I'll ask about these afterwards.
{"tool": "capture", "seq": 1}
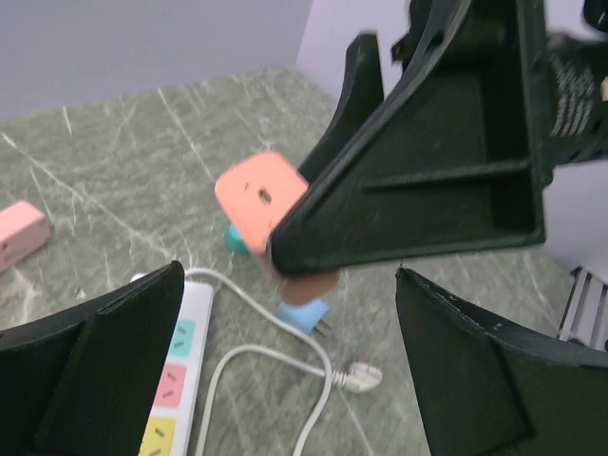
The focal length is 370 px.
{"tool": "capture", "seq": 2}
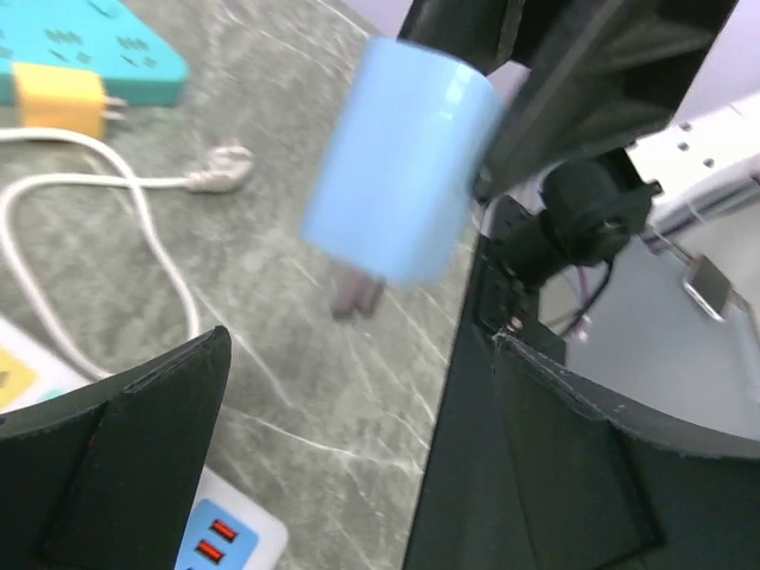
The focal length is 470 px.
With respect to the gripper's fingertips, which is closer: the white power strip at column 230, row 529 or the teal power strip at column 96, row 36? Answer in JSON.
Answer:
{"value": "white power strip"}
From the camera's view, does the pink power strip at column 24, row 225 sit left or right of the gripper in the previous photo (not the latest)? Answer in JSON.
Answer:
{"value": "left"}
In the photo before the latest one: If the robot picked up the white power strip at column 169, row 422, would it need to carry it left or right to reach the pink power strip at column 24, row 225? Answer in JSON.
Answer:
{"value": "left"}
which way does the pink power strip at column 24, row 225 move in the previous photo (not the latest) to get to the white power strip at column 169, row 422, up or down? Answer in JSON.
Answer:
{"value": "down"}
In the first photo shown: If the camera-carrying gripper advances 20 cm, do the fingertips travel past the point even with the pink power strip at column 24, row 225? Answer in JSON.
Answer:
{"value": true}
